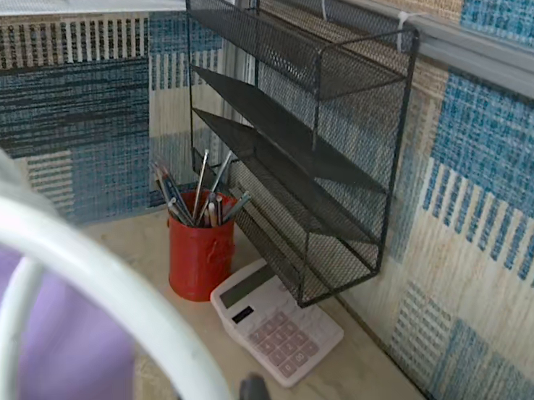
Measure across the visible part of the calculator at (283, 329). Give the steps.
True size ~ 14.9 cm
Opposite edges: (229, 277), (317, 362)
Size in the image = sqrt((317 - 229)**2 + (362 - 277)**2) = 122 px
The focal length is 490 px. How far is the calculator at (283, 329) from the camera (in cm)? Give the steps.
Distance = focal length * true size / size in the image = 490 * 14.9 / 122 = 59.8 cm
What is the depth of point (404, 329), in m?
0.618
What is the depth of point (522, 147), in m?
0.453
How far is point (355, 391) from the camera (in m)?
0.574
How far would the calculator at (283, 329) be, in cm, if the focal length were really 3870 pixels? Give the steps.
Distance = focal length * true size / size in the image = 3870 * 14.9 / 122 = 472.6 cm
